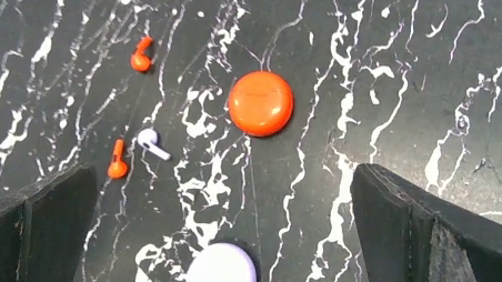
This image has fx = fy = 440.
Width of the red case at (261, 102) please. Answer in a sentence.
In reality, the red case at (261, 102) is 2.0 in wide.
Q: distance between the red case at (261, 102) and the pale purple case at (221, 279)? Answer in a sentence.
distance from the red case at (261, 102) to the pale purple case at (221, 279) is roughly 5.1 in
